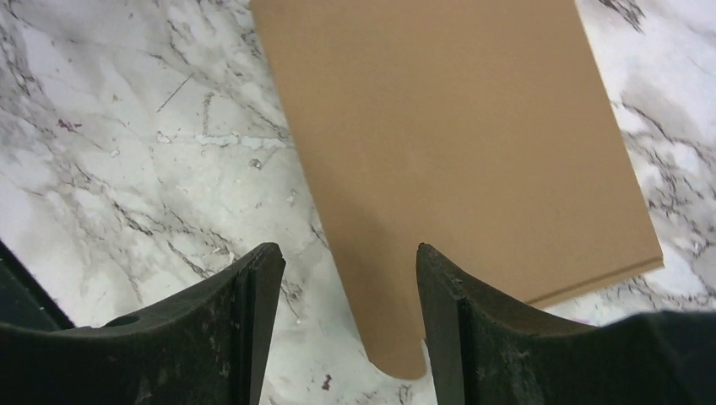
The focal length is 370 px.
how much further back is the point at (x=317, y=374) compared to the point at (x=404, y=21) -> Close to 29 mm.
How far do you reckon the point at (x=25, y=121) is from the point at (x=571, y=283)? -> Best guess: 326 mm.
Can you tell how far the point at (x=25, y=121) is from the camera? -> Somewhere near 219 mm.
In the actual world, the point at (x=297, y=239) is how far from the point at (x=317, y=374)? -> My estimate is 81 mm.
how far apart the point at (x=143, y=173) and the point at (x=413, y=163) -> Roughly 161 mm.
